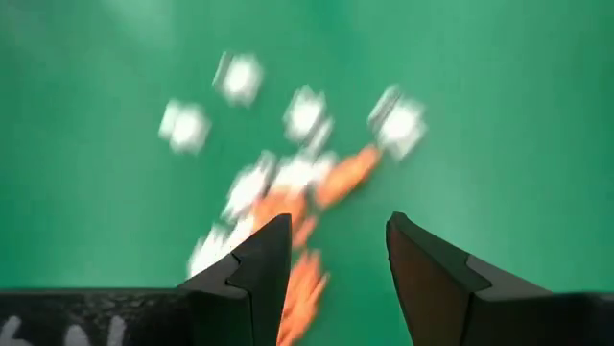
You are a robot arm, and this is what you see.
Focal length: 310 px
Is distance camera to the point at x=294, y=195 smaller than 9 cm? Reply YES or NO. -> NO.
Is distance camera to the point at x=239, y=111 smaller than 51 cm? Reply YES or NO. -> YES.
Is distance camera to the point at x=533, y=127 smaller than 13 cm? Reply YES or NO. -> NO.
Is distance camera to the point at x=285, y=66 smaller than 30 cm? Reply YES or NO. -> YES.
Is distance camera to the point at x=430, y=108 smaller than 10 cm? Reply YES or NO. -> NO.
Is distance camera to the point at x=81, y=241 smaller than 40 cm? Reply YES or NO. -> YES.
